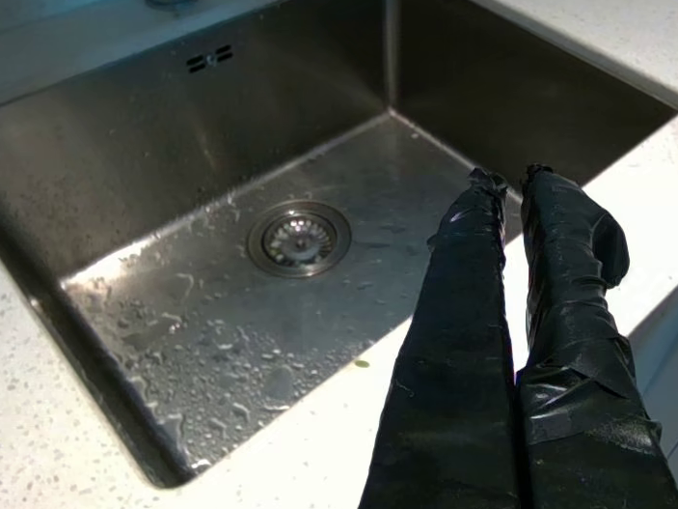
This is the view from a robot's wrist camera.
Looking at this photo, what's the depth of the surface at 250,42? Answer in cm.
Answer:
66.7
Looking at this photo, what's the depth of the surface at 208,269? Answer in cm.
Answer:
68.8
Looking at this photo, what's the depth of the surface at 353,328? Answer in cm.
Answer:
62.8
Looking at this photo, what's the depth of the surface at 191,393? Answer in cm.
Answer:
58.9
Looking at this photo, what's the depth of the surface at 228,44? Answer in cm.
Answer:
65.4
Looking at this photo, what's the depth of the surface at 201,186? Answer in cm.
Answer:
73.0
